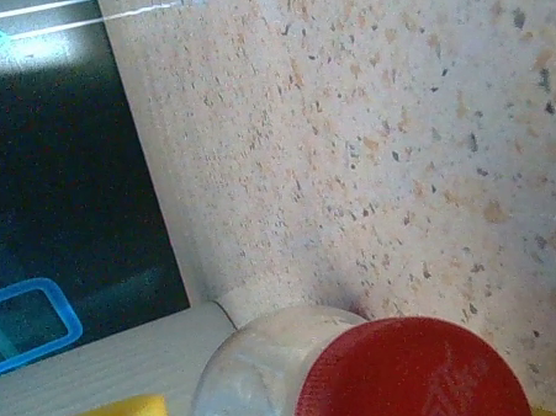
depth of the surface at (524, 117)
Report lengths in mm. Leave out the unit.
68

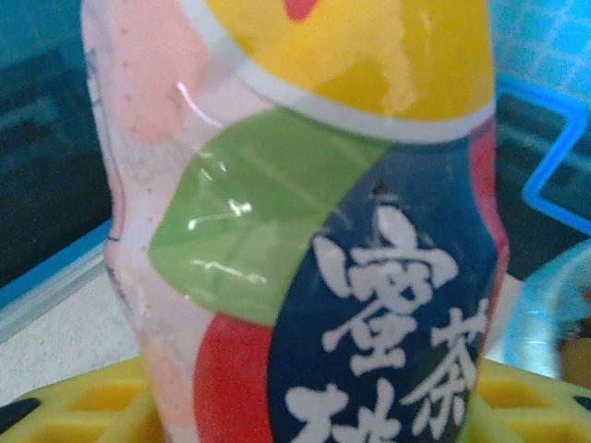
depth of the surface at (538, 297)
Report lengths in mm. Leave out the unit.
252

